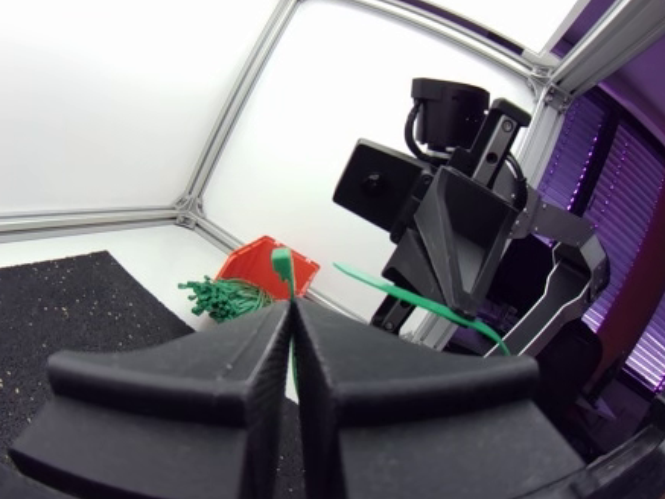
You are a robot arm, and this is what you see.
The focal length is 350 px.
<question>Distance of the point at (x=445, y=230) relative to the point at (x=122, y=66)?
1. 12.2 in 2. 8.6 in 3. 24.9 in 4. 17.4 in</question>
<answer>3</answer>
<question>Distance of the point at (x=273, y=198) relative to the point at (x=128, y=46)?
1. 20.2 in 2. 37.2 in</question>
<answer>1</answer>
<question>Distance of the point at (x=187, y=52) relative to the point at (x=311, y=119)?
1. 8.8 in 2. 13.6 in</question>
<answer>2</answer>
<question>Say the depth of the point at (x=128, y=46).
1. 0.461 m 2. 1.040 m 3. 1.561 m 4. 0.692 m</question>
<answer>1</answer>
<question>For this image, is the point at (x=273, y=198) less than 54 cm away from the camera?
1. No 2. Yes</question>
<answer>1</answer>
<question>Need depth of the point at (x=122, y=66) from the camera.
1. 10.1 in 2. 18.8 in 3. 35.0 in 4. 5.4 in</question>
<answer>2</answer>
